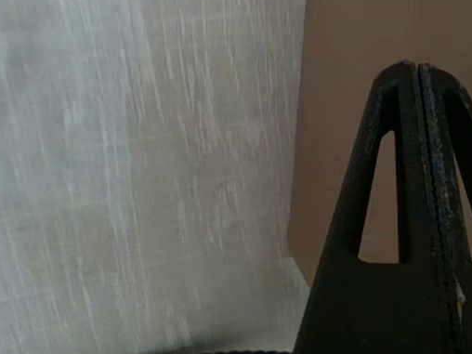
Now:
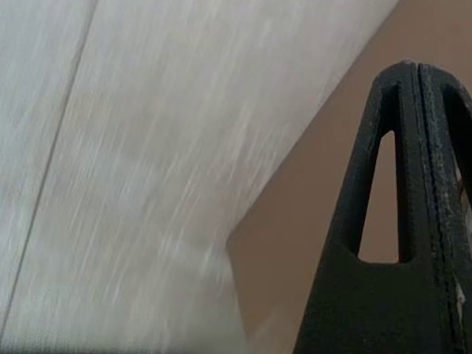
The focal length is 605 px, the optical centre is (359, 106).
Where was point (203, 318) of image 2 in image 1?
[216, 283]
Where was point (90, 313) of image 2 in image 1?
[68, 329]
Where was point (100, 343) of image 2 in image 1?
out of view
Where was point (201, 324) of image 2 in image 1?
[216, 291]
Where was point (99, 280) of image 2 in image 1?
[57, 290]
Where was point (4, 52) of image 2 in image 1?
out of view
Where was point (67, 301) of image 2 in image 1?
[29, 328]
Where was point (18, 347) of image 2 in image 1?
out of view
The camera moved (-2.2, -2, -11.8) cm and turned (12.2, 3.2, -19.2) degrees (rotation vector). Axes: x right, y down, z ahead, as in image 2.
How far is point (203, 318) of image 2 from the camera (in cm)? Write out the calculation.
Same point in image 1: (216, 283)
Lens distortion: small
Without the rotation = (216, 283) rotated by (-12.2, -3.2, 19.2) degrees = (88, 365)
Shift in x = 88 - 203 = -115 px
Pixels from centre = 88 - 359 = -271 px
Depth = (focal length · move right - pixels from centre · move ahead) / shift = (605 · (-2.2) - (-271) · (-11.8)) / (-115) = (-1331 - 3197.8) / (-115) = -4528.8 / (-115) = 39.4 cm
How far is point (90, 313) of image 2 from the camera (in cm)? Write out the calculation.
Same point in image 1: (68, 329)
Lens distortion: small
Without the rotation = (68, 329) rotated by (-12.2, -3.2, 19.2) degrees = (-92, 364)
Shift in x = -92 - 90 = -182 px
Pixels from centre = -92 - 359 = -451 px
Depth = (focal length · move right - pixels from centre · move ahead) / shift = (605 · (-2.2) - (-451) · (-11.8)) / (-182) = (-1331 - 5321.8) / (-182) = -6652.8 / (-182) = 36.6 cm
